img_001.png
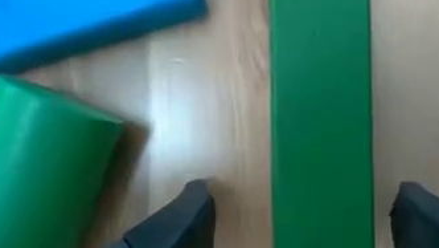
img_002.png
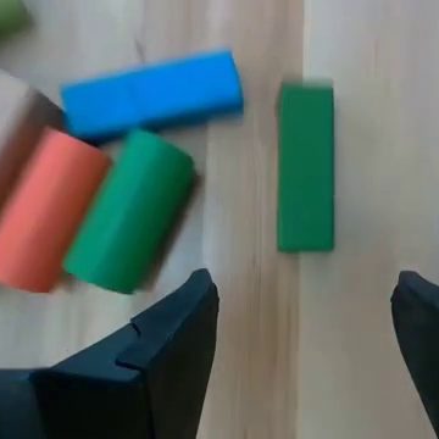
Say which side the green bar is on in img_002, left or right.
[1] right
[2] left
1
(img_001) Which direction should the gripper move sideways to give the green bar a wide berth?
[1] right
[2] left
1
